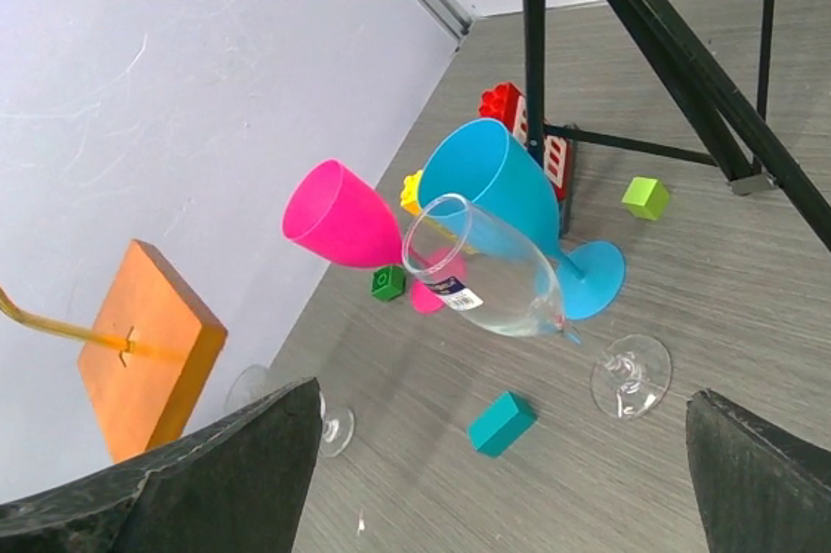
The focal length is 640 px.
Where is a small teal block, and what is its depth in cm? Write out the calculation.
Position in the image: (509, 417)
Endpoints: (476, 449), (525, 400)
Apparent size = sqrt((525 - 476)^2 + (449 - 400)^2) = 69 px
Real size ≈ 5.6 cm
Distance = focal length * real size / apparent size = 640 * 5.6 / 69 = 51.9 cm
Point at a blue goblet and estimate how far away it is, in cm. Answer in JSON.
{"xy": [504, 192], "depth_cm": 42.0}
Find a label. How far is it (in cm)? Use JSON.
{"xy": [448, 289], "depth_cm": 33.6}
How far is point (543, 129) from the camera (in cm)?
44.9
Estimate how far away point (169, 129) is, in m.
0.76
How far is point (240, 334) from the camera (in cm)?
87.8
